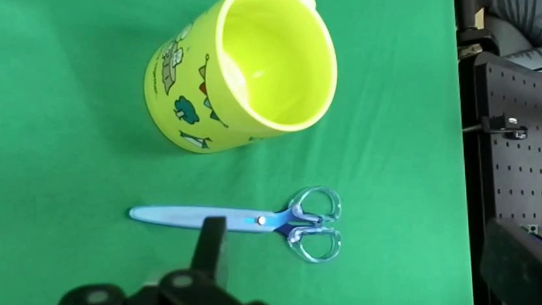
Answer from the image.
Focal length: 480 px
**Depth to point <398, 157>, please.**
It's about 478 mm away.

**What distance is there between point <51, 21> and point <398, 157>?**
Somewhere around 330 mm.

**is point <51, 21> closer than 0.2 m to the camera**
No

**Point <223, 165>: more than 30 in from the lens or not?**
No

